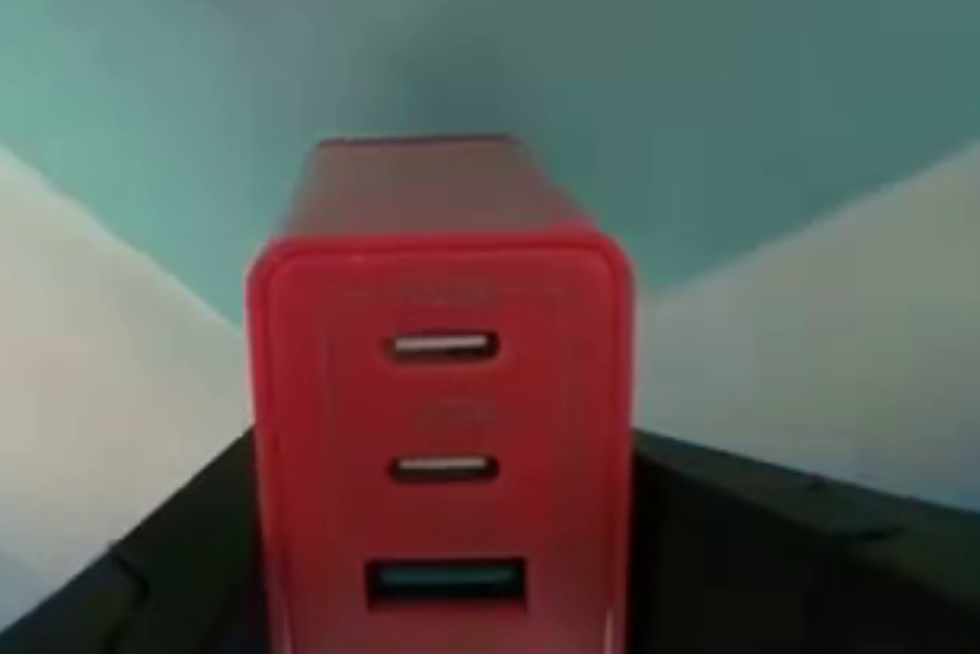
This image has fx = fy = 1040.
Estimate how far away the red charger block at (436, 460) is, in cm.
7.7
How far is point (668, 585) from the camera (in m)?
0.077
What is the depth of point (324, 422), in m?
0.077
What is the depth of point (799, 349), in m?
0.142
